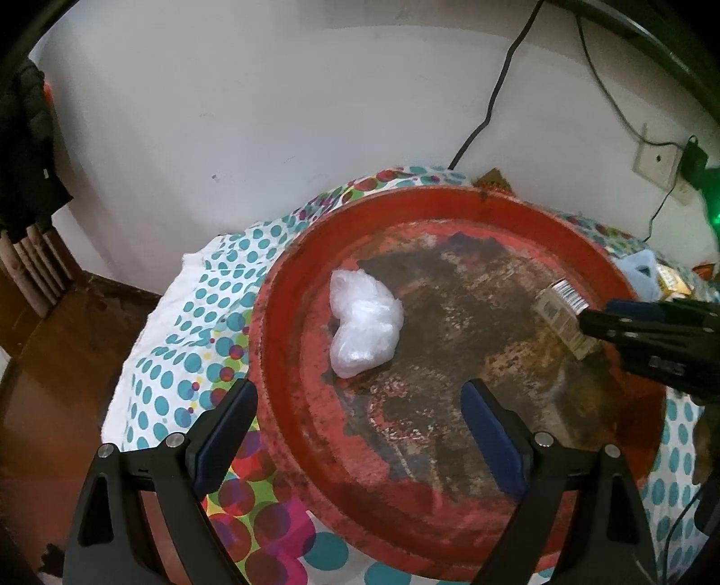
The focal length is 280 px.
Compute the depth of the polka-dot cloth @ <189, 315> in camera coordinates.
Approx. 0.410 m
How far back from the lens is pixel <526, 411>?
Approx. 0.148 m
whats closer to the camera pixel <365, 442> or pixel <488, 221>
Pixel <365, 442>
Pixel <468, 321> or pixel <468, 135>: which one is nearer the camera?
Pixel <468, 321>
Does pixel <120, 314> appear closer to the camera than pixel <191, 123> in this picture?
No
